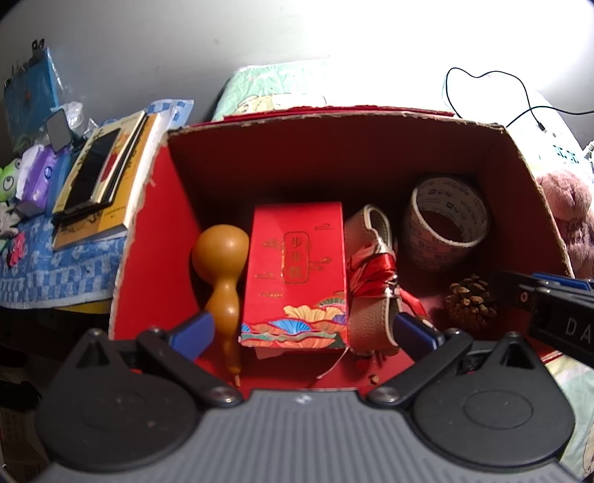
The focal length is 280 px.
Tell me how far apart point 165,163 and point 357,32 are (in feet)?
1.504

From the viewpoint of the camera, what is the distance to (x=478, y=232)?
0.231 m

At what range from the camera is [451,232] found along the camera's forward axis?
0.904 ft

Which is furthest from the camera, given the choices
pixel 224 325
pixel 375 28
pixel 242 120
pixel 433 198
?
pixel 375 28

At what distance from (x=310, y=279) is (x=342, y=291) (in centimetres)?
2.6

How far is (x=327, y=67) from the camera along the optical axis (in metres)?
0.446

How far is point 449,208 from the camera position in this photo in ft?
0.897

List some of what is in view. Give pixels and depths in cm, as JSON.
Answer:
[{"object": "red box", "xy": [149, 238], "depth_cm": 16.6}]

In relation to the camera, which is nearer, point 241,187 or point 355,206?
point 241,187

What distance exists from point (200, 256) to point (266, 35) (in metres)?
0.454

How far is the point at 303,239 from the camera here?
23.2cm

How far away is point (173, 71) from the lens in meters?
0.455

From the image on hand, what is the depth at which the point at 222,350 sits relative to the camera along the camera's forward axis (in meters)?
0.224

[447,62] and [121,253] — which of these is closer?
[121,253]

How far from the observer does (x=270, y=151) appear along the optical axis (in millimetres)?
211

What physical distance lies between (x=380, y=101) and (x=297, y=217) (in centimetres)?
28.5

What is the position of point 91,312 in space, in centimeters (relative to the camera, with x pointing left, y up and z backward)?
(28.1, -8.6, -27.4)

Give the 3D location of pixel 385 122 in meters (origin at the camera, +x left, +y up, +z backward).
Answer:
(-0.060, 0.094, -0.188)
